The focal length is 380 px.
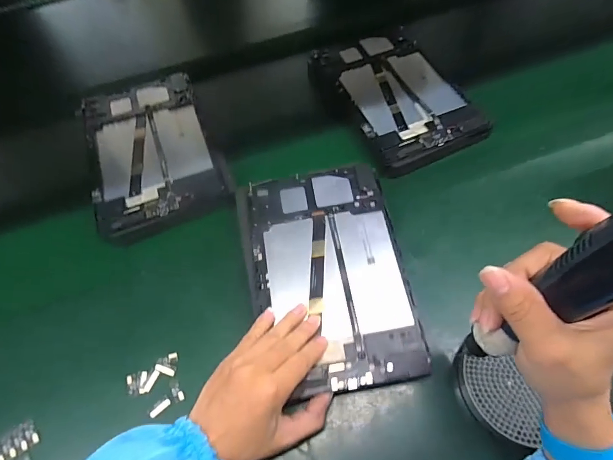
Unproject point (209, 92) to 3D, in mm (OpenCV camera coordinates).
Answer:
(-157, -221, 660)

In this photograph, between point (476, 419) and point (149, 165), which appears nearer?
point (476, 419)

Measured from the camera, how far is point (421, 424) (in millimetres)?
332

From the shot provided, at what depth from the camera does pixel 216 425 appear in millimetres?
287

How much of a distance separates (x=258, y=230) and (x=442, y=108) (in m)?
0.288

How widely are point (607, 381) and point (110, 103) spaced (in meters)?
0.625

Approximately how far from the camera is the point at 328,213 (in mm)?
423

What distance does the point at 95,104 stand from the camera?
0.565 metres

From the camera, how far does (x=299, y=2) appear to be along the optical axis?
1125mm

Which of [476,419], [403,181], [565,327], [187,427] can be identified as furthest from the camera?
[403,181]

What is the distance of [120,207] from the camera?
462mm

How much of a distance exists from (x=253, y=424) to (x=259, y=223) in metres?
0.208

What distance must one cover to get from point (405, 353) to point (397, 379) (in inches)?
0.96

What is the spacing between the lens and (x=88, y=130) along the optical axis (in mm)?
537

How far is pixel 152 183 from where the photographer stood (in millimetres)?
479

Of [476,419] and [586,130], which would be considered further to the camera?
[586,130]

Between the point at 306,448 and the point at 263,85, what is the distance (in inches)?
22.17

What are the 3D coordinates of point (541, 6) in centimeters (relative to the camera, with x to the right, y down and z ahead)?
(43.3, -40.7, 71.5)

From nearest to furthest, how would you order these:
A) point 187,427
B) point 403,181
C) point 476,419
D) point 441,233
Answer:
point 187,427 < point 476,419 < point 441,233 < point 403,181

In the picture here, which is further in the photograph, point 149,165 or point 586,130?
point 586,130

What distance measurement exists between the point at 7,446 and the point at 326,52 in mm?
593

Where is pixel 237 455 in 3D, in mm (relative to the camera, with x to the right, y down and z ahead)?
(-53, 173, 285)

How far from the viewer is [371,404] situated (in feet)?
1.115
